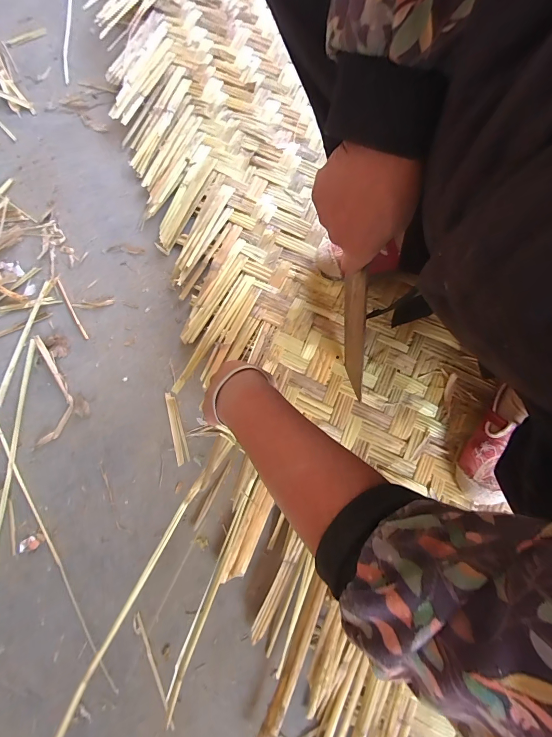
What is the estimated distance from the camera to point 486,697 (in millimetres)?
124

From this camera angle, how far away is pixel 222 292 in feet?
1.692

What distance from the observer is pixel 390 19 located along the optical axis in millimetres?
187

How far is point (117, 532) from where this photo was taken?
459mm

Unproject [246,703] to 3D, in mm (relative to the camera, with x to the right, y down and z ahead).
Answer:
(-38, 432, 427)

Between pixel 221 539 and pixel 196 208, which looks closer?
pixel 221 539

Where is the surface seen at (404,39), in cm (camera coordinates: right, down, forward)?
(7.2, -18.6, 18.6)

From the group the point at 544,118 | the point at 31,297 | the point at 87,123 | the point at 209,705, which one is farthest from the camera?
the point at 87,123

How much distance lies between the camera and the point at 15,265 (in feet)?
1.731

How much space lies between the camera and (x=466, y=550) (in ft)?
0.469

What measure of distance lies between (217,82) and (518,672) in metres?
0.798

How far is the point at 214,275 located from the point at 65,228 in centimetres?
27.1

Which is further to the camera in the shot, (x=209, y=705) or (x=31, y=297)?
(x=31, y=297)

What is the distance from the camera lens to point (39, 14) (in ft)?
2.085

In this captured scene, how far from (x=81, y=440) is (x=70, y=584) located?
192mm

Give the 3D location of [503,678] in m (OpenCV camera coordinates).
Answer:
(0.083, 0.113, 0.121)

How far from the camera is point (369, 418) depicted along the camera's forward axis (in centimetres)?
47.9

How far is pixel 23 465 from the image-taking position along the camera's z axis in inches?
18.64

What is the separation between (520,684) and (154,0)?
994 millimetres

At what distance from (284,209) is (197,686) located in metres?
0.685

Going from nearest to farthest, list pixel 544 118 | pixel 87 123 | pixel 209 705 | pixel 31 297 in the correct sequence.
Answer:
pixel 544 118 < pixel 209 705 < pixel 31 297 < pixel 87 123

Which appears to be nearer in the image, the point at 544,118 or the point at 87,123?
the point at 544,118

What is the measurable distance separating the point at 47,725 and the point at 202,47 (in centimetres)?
106.4
